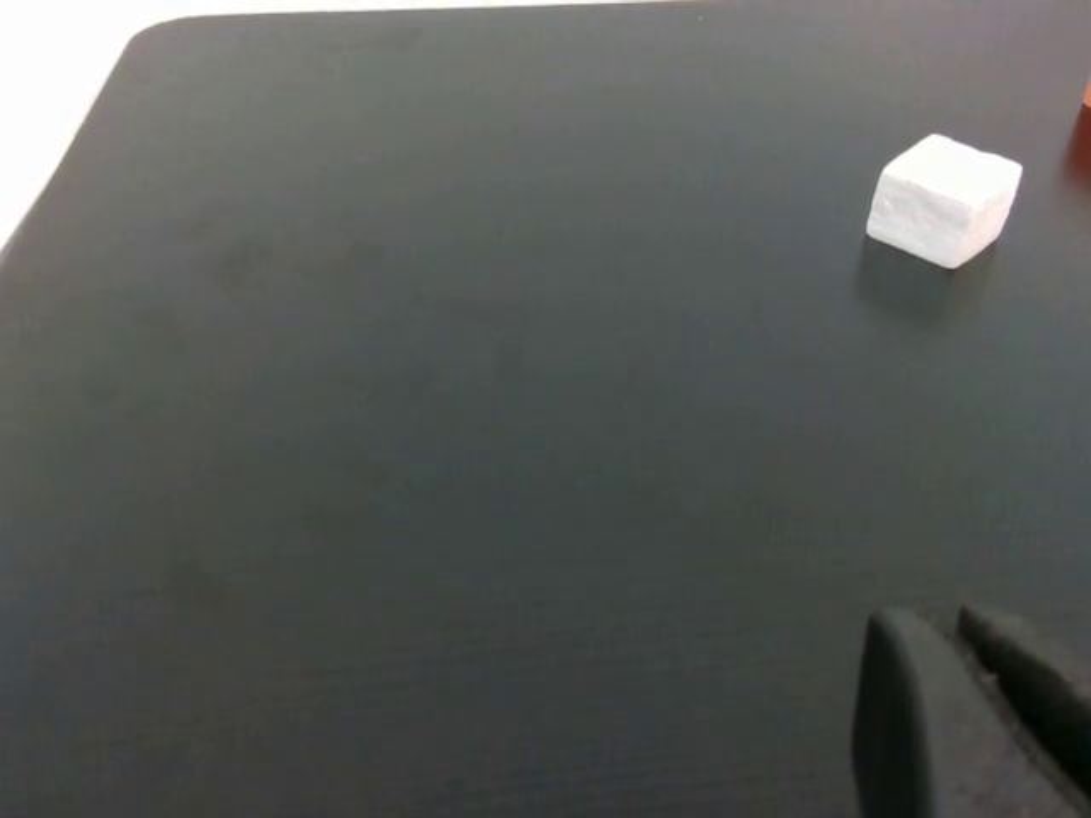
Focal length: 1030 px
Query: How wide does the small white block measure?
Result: About 0.044 metres
